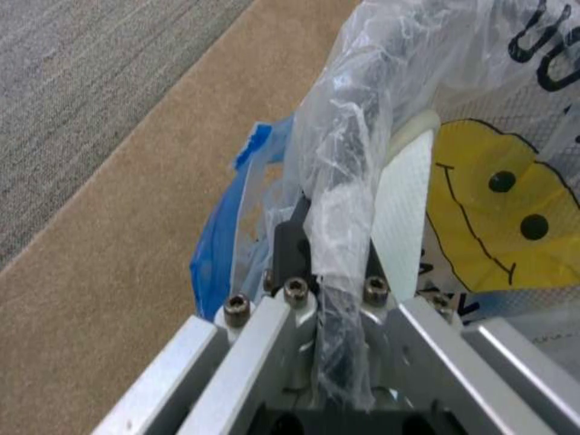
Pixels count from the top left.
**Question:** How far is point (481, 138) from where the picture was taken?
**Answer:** 187 mm.

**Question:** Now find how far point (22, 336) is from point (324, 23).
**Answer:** 778 mm.

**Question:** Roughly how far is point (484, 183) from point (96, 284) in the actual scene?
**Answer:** 450 mm.

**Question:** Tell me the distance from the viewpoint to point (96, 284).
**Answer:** 397 mm.

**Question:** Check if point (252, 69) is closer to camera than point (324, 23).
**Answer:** Yep.

